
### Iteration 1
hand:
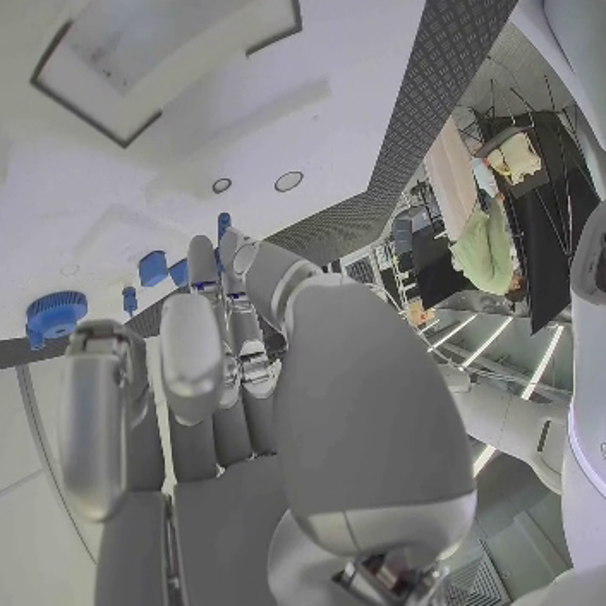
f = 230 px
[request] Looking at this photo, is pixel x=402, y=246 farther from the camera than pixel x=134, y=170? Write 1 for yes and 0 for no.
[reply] 1
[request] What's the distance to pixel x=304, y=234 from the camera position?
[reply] 319 mm
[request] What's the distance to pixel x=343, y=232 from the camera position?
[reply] 398 mm
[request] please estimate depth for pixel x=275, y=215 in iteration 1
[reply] 212 mm

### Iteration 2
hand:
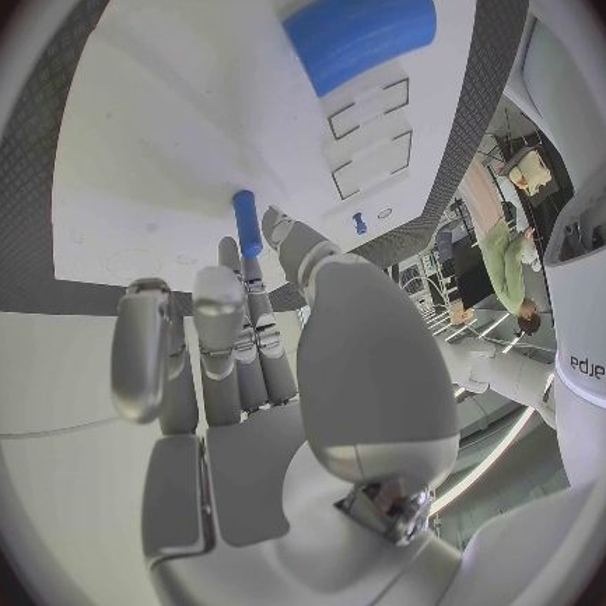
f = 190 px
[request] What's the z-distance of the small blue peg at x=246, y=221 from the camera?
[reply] 125 mm
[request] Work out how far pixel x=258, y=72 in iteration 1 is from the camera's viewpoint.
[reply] 75 mm

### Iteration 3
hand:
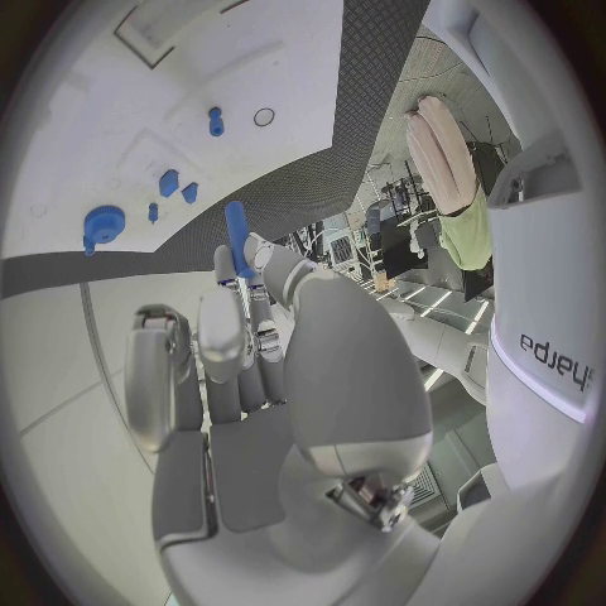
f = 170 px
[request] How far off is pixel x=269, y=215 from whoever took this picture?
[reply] 401 mm
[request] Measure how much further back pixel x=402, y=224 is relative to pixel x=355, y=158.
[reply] 1555 mm

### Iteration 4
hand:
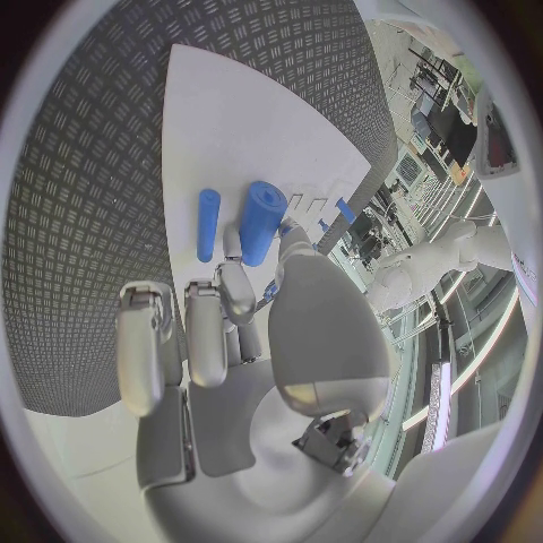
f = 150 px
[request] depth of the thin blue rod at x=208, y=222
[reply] 96 mm
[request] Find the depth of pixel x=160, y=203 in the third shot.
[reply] 175 mm

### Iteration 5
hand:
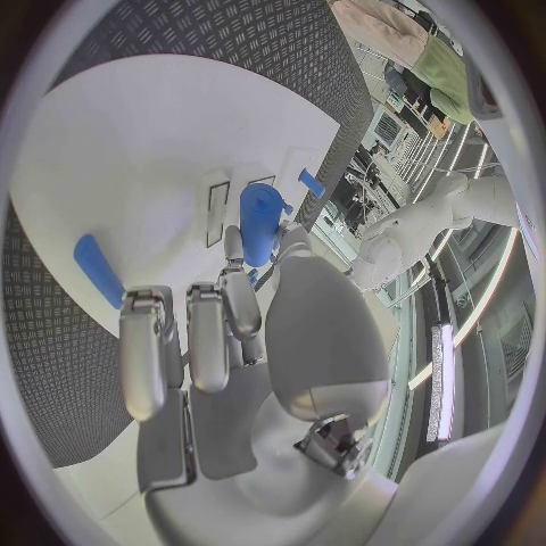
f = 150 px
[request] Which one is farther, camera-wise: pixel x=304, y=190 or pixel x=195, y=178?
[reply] Pixel x=304, y=190
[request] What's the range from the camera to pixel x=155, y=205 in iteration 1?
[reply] 116 mm
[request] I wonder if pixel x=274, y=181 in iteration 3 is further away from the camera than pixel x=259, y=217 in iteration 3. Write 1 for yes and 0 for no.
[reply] 0
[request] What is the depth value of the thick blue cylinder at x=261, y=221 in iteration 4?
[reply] 117 mm
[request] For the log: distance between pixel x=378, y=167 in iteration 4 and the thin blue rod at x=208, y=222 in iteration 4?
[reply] 471 mm
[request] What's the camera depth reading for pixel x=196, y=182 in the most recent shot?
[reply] 98 mm
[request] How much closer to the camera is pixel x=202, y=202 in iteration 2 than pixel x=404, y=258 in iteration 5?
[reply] 126 mm
